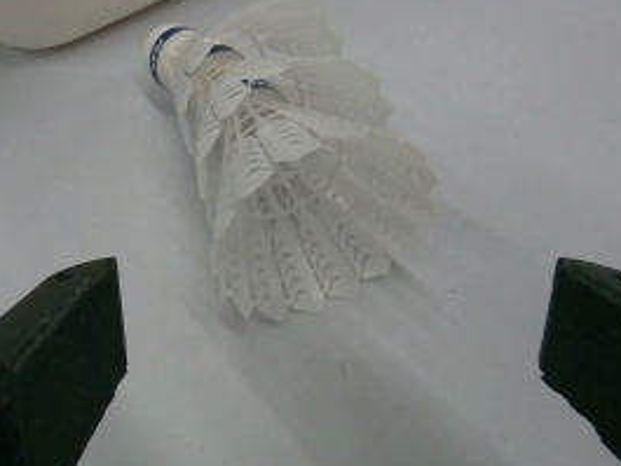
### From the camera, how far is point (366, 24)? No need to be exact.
24 centimeters.

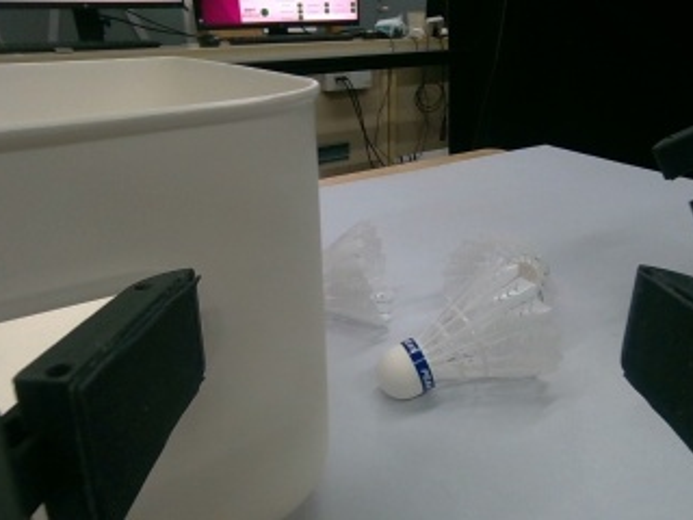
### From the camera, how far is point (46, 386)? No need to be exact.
6 centimeters.

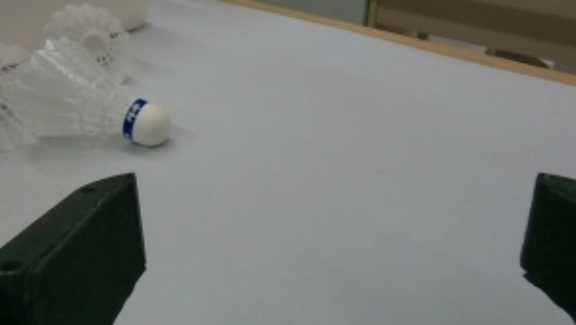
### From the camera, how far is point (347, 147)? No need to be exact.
27 centimeters.

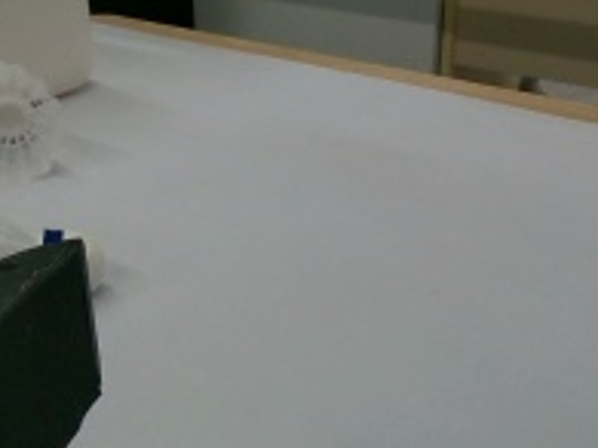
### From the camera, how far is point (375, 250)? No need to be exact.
28 centimeters.

